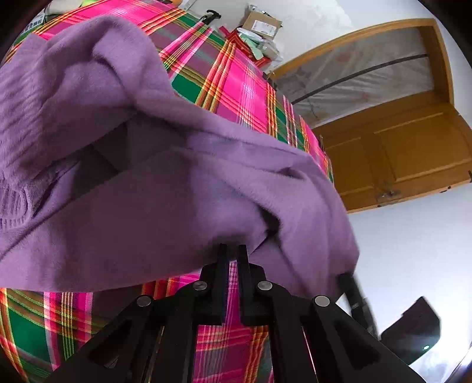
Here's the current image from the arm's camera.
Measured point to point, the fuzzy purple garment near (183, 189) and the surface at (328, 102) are 183.9 centimeters apart.
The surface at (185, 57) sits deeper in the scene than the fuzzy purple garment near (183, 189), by 6.9 centimeters.
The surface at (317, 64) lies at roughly 105.8 centimeters from the camera.
